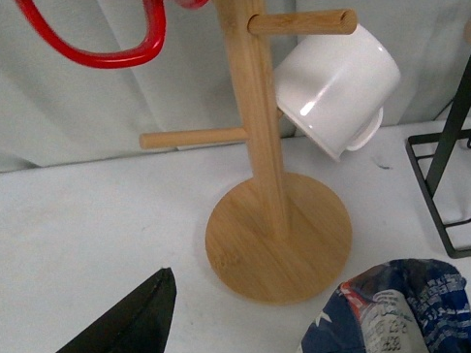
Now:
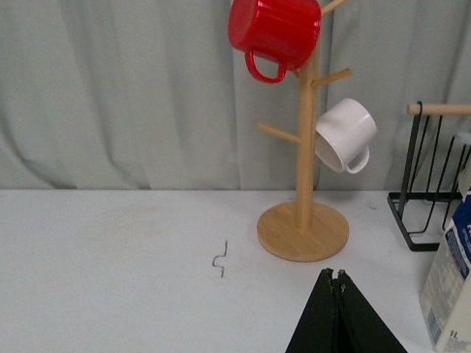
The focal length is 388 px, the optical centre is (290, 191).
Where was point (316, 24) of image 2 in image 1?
out of view
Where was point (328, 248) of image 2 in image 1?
[318, 275]
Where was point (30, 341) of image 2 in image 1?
out of view
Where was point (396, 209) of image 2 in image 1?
[423, 174]
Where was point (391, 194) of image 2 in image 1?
[413, 140]
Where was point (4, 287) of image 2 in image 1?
out of view
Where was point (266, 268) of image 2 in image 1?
[227, 324]
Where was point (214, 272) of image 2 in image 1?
hidden
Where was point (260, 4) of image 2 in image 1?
out of view
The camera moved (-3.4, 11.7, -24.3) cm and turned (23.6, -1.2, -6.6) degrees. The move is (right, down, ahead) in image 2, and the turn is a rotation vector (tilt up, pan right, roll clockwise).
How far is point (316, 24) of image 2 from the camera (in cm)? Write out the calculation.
Match in image 1: out of view, so can't triangulate
Estimated depth ≈ 37.4 cm
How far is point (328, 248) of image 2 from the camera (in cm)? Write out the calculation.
Match in image 1: (318, 275)
Lens distortion: small
Corrected for the turn = (318, 275) rotated by (-23.6, 1.2, 6.6) degrees = (310, 475)
Disparity in y = 475 - 248 = 227 px
Pixels from centre = 475 - 191 = 284 px
Depth = (focal length · move down - pixels from centre · move ahead) / disparity = (388 · 11.7 - 284 · (-24.3)) / 227 = (4539.6 - (-6901.2)) / 227 = 11440.8 / 227 = 50.4 cm
